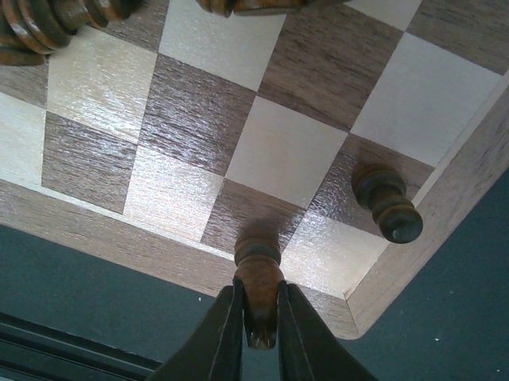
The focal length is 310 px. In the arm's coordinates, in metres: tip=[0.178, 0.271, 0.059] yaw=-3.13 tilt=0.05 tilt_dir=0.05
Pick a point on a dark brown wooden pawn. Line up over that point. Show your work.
Dark brown wooden pawn: pixel (378, 186)
Going straight down, the gripper lands at: (260, 299)
Gap right in the picture ≈ 0.034 m
Gap up in the picture ≈ 0.032 m
Picture right, in the arm's axes = (cos(yaw), sin(yaw)) = (cos(-3.13), sin(-3.13)) = (-1.000, -0.012)
Picture up, in the arm's axes = (-sin(yaw), cos(yaw)) = (0.012, -1.000)
Move = gap right × picture right + gap up × picture up = 0.034 × (-1.000, -0.012) + 0.032 × (0.012, -1.000) = (-0.034, -0.032) m
Goal = tip + move = (0.178, 0.271) + (-0.034, -0.032) = (0.144, 0.239) m
Length of the move = √((-0.034)² + (-0.032)²) = 0.047 m
Lined up before moving (within 0.02 m)? 0.047 ≥ 0.02, so no
